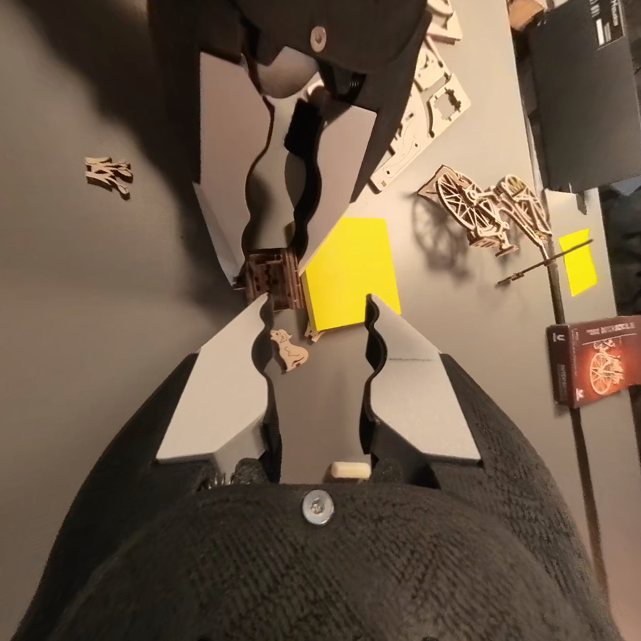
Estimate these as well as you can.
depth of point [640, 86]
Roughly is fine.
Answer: 224 centimeters
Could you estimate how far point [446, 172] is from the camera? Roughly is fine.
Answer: 22 centimeters
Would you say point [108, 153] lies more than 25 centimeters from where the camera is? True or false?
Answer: False
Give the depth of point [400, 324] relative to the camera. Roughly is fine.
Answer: 11 centimeters
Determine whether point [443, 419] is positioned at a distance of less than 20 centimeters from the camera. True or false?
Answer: True
